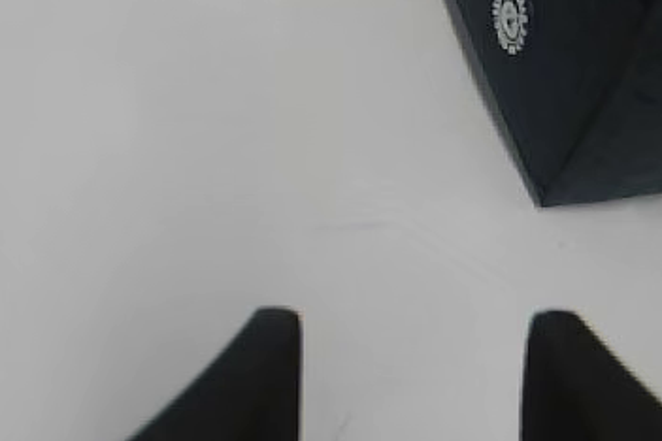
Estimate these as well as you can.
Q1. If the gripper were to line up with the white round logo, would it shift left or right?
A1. right

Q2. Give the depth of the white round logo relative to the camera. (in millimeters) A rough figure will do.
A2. 379

